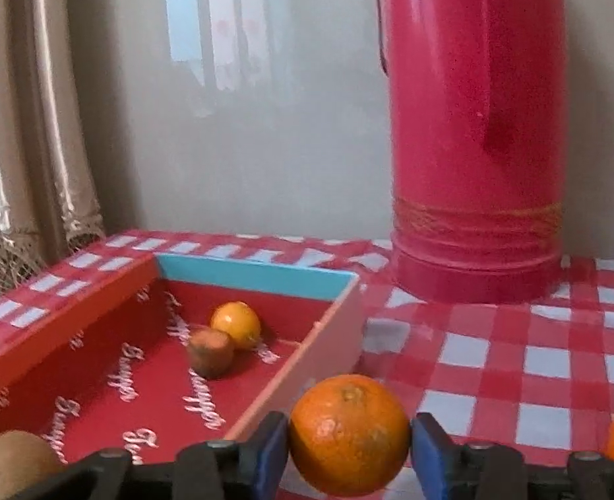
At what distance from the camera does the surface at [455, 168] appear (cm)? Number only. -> 33.1
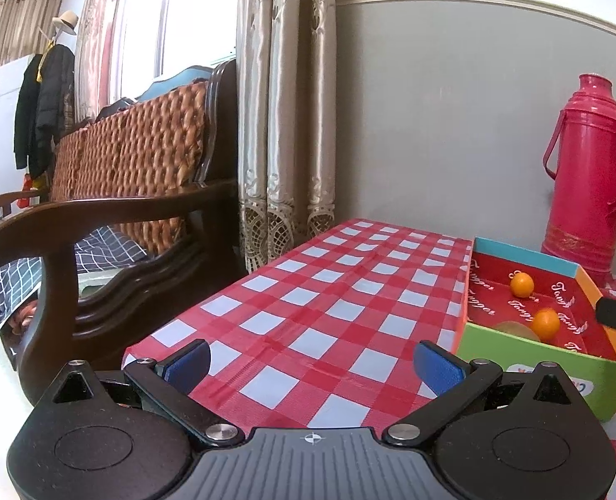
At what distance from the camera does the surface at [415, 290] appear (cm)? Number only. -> 35.4
